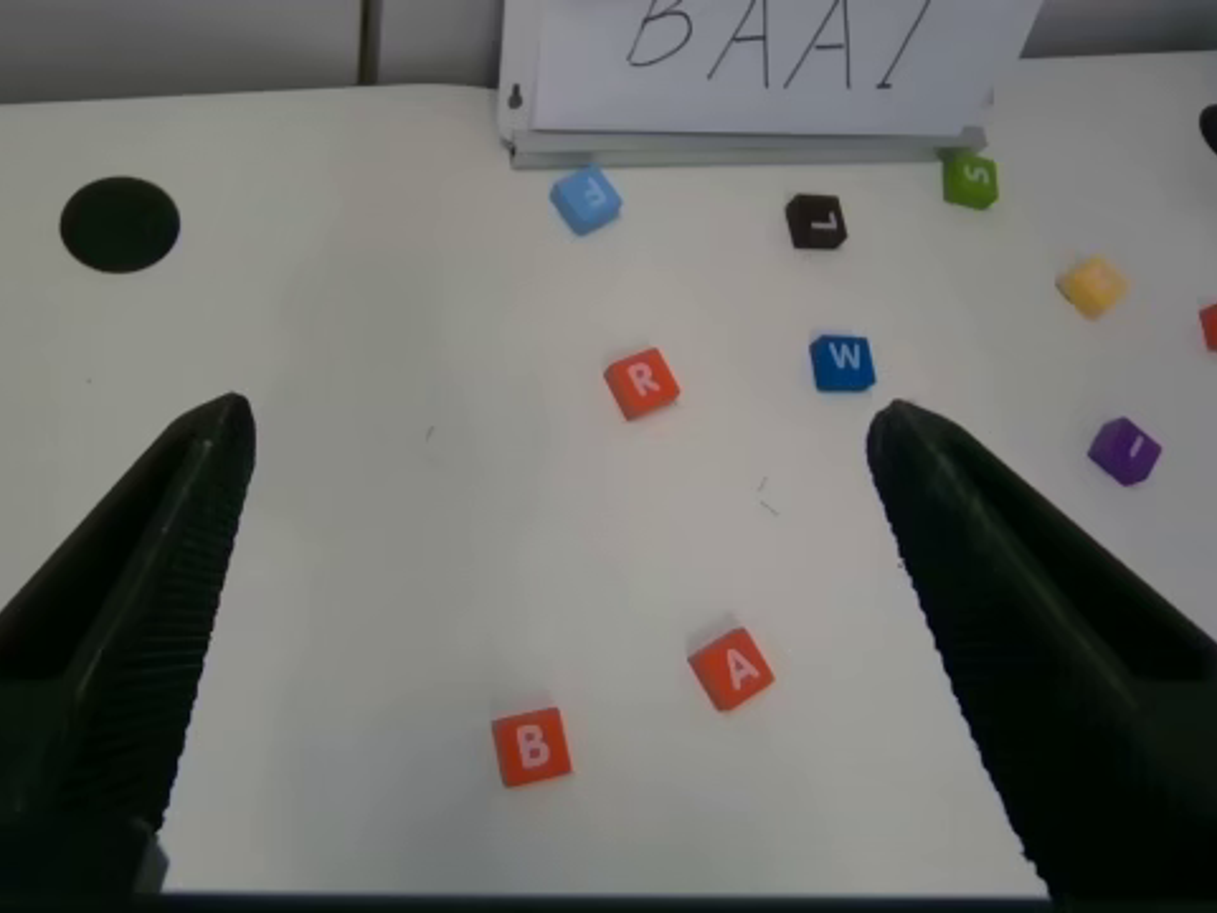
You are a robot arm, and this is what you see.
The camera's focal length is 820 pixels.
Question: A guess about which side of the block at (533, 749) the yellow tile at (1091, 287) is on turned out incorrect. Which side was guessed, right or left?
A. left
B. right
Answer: A

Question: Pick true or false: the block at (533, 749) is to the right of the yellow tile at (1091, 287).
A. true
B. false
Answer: B

